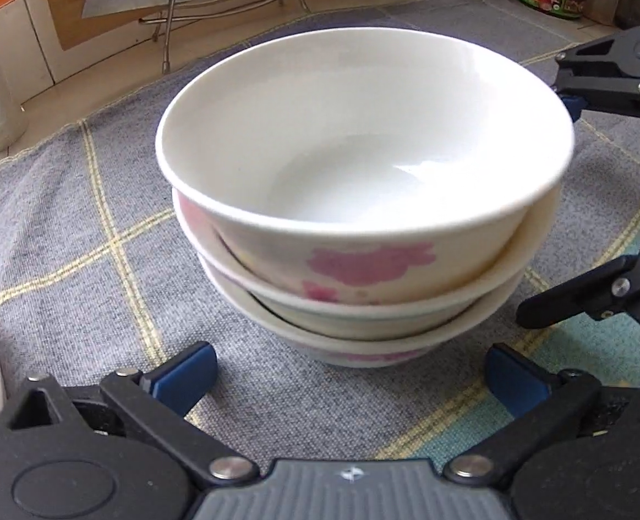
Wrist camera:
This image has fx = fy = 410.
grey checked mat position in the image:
(81,233)
